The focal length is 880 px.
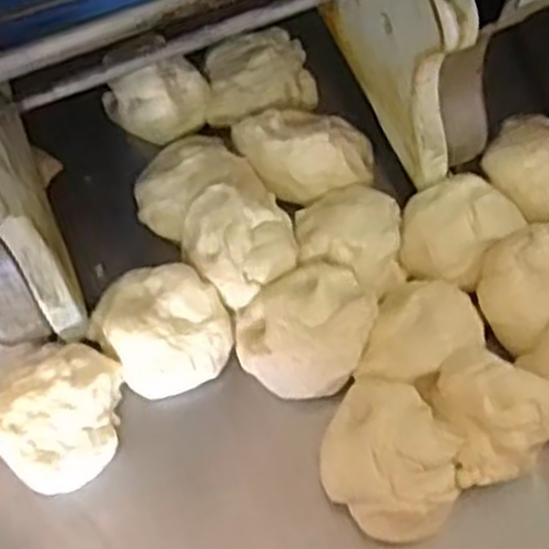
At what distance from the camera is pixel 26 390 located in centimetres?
46.5

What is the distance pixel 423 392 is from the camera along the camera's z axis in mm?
457

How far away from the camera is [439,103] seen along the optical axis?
0.456m

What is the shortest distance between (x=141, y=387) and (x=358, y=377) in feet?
0.385

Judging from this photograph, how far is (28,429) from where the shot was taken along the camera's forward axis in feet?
1.513

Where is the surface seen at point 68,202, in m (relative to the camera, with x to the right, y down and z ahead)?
(-0.124, -0.044, 0.542)

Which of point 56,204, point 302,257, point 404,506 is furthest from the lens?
point 56,204

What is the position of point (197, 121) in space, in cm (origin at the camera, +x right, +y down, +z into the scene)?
(-4.6, -9.3, 53.4)

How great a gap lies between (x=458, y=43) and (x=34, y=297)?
0.239 metres

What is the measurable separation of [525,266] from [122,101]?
259mm

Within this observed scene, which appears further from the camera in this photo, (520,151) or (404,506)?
(520,151)

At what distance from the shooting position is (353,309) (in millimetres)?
464

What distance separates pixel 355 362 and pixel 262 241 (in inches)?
3.21

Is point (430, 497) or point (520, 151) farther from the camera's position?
point (520, 151)

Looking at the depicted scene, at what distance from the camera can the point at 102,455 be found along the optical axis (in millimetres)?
476

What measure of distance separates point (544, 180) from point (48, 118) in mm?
298

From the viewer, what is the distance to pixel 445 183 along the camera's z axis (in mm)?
490

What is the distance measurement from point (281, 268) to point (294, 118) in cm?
9.4

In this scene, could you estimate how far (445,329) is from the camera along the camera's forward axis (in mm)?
463

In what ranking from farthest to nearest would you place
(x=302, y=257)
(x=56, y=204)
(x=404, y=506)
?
(x=56, y=204) → (x=302, y=257) → (x=404, y=506)

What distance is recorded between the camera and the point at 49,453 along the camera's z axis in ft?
1.514

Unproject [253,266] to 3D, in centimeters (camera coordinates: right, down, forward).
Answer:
(-1.1, -0.4, 47.6)
